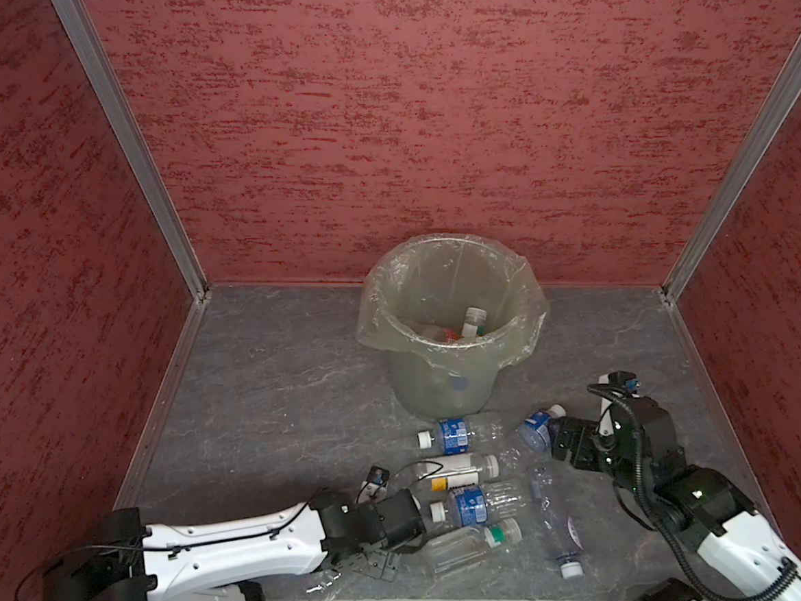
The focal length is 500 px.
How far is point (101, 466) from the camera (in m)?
0.906
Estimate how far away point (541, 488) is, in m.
0.914
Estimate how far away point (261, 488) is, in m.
0.918
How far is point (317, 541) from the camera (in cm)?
53.5
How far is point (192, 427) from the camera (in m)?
1.003
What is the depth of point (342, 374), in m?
1.077
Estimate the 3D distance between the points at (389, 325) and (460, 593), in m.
0.451
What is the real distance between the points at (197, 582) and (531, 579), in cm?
55.4
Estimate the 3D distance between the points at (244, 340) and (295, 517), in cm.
68.0
